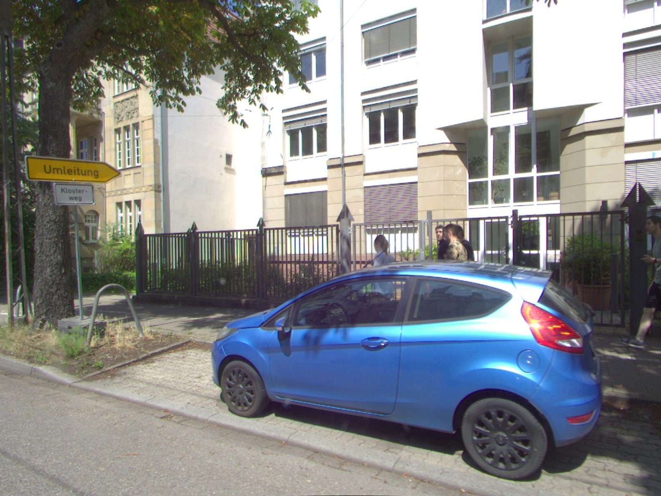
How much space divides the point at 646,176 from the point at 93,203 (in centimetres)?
1337

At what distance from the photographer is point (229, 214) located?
26.3 metres

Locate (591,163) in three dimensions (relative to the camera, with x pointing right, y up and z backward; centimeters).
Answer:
(760, 236, -1151)

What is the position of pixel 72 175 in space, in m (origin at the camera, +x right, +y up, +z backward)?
(-4.20, 1.13, -6.82)

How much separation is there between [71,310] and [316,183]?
10499 mm

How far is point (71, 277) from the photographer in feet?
25.1

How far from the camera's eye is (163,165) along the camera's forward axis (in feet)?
72.8

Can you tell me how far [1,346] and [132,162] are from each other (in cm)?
1804

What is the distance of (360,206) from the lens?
15.5 m

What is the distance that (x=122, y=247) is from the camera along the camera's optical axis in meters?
21.3

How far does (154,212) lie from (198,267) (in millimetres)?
11939

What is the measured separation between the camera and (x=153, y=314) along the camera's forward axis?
1006cm

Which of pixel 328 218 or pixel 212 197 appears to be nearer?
pixel 328 218

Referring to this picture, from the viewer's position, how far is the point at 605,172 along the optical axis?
1133cm

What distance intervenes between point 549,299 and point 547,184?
13440 mm

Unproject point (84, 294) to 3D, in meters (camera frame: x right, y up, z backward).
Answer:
(-9.31, -1.70, -15.75)

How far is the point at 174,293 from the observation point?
13.5 meters

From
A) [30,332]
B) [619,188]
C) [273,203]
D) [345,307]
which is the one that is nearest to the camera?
[345,307]

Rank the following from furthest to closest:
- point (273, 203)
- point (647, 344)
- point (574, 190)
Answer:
point (273, 203)
point (574, 190)
point (647, 344)

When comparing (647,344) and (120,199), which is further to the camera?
(120,199)

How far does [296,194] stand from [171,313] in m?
8.34

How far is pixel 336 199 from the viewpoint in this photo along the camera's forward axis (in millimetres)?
16030
